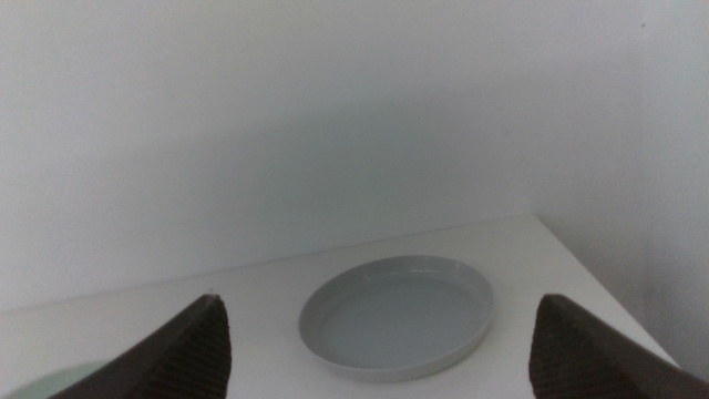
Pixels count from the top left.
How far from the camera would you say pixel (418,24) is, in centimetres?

58.1 cm

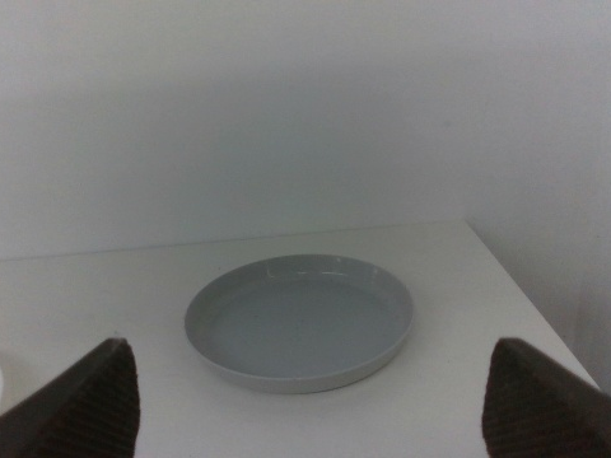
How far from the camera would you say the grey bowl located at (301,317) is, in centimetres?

49.3 cm

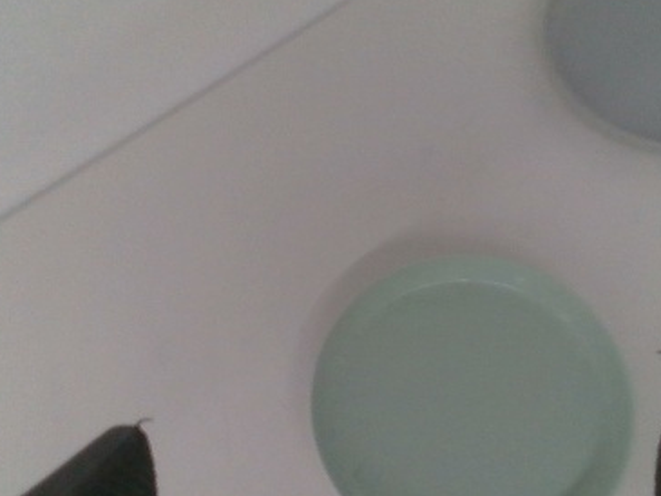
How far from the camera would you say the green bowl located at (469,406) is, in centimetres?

47.9 cm

